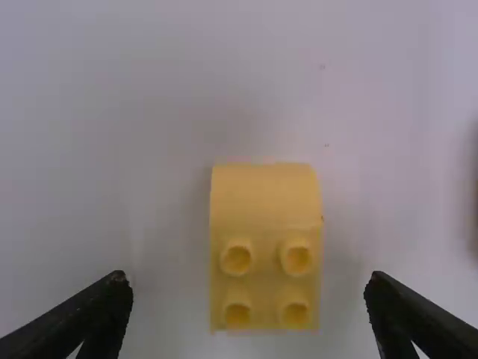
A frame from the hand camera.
Prompt: What is the longest measurement of the yellow block?
[A] 8 cm
[B] 5 cm
Response: B

Prompt: To pick up the yellow block, how wide is it across?
[A] 9 cm
[B] 3 cm
[C] 4 cm
[D] 6 cm
Response: B

